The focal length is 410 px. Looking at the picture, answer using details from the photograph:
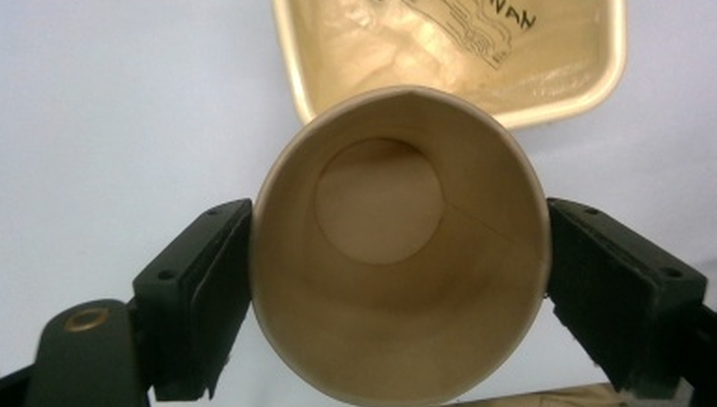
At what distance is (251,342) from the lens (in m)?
0.358

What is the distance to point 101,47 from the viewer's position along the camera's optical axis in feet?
1.022

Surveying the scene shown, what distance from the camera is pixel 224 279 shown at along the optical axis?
77 millimetres

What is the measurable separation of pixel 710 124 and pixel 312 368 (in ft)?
1.356

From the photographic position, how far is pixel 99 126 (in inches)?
12.65

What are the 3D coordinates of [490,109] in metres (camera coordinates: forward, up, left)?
(0.207, 0.049, -0.068)

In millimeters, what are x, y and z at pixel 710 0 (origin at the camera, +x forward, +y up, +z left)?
(327, 166, -287)

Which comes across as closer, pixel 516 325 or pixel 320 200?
pixel 516 325

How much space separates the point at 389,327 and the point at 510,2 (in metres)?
0.224

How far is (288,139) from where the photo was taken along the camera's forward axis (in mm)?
330

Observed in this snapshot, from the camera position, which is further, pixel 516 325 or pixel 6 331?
pixel 6 331

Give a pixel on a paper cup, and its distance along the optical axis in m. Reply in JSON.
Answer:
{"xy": [396, 245], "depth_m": 0.170}

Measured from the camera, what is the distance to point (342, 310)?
5.14 inches

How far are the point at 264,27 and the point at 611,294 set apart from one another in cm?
31.1

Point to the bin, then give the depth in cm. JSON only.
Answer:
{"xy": [607, 77], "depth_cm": 19.2}

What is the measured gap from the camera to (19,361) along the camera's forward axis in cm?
35.0

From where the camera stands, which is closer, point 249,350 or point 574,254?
point 574,254

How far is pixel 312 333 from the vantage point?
10.7cm

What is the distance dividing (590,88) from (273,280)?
0.587 feet
